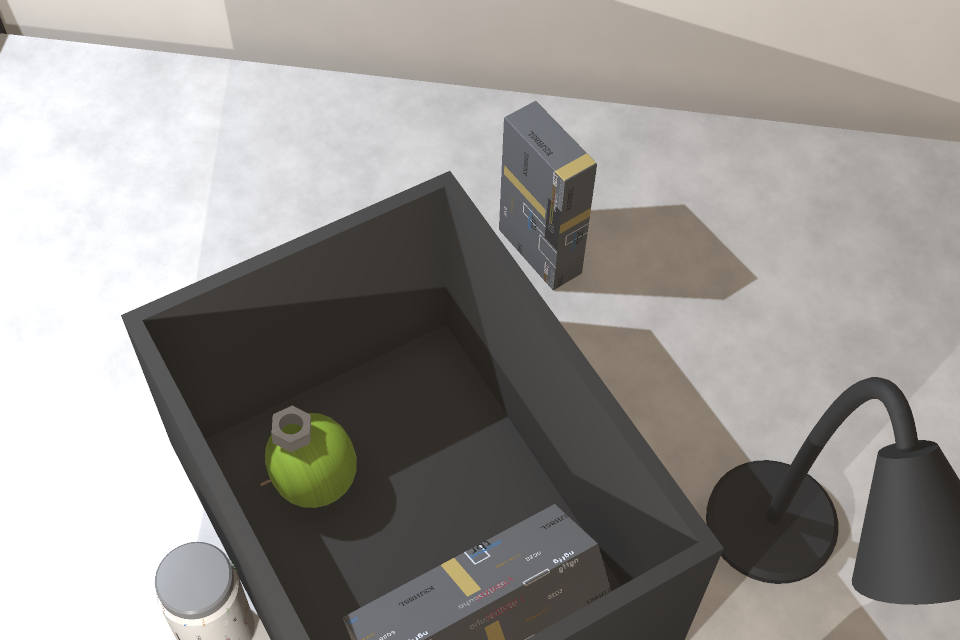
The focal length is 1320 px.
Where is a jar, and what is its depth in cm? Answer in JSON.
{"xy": [202, 594], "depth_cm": 102.7}
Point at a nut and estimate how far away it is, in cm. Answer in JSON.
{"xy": [287, 419], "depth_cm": 114.3}
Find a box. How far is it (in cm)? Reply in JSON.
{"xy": [545, 194], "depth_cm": 123.7}
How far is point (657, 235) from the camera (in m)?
1.38
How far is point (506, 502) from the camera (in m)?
1.21
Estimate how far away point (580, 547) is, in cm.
107.9
